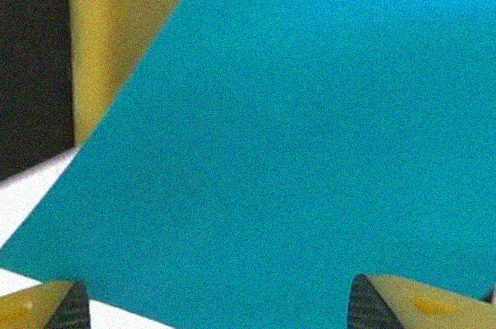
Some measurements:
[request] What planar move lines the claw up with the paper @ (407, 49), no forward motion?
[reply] Right 4.4 cm, then up 1.7 cm
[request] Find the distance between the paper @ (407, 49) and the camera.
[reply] 14.0 cm
